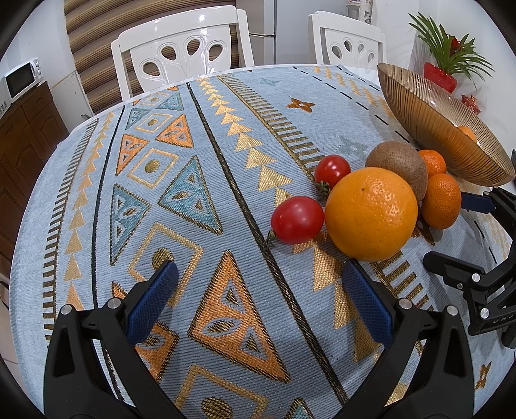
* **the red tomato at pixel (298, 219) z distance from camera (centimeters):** 10.8
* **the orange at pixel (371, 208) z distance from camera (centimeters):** 8.7
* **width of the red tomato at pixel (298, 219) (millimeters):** 32
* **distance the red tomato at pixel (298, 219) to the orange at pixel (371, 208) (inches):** 1.6
